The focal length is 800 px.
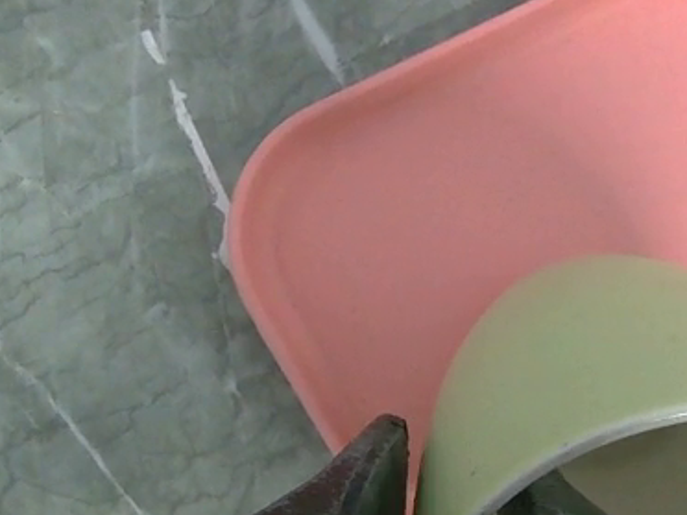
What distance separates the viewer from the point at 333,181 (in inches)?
7.89

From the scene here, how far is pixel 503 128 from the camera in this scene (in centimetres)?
20.7

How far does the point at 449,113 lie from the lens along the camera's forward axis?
206 mm

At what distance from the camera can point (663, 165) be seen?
211 mm

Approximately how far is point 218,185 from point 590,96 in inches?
3.89

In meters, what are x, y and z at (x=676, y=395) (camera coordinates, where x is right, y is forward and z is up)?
(0.042, 0.093, -0.017)

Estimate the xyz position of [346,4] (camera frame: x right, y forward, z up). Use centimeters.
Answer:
(0.2, 20.9, 6.3)

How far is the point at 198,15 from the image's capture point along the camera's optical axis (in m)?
0.206

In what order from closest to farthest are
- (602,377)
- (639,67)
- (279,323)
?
(602,377) → (279,323) → (639,67)

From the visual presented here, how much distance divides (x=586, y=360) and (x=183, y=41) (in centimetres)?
13.5

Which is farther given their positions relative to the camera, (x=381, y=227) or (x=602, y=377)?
(x=381, y=227)

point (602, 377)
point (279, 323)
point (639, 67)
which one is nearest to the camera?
point (602, 377)

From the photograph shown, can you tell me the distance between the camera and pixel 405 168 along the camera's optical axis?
0.203m

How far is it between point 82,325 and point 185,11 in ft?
0.257

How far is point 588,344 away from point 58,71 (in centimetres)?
14.3

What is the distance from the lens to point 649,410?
0.303 ft

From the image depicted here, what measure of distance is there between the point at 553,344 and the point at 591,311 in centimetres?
1.2

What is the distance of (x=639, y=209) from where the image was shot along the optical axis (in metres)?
0.209

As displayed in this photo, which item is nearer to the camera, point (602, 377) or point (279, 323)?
point (602, 377)

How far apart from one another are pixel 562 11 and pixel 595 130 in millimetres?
32

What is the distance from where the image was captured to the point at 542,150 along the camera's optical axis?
0.207 m

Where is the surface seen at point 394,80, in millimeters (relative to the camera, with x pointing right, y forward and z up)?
(13, 197, 42)

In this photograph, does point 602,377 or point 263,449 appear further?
point 263,449
